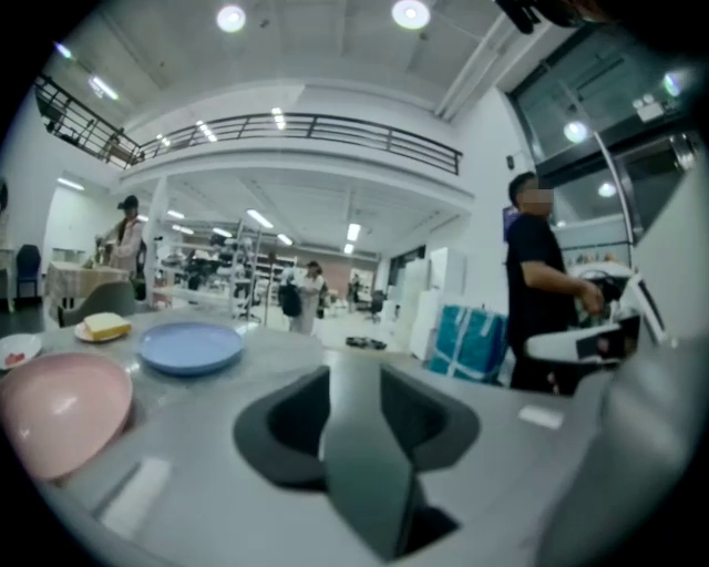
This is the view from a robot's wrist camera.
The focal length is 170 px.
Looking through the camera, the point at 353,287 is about 518.6cm away.
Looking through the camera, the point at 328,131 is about 208.0cm away.
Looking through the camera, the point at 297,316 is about 264.4cm away.
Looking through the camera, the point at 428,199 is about 215.0cm away.
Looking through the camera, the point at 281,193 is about 307.6cm away.
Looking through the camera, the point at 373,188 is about 215.5cm away.
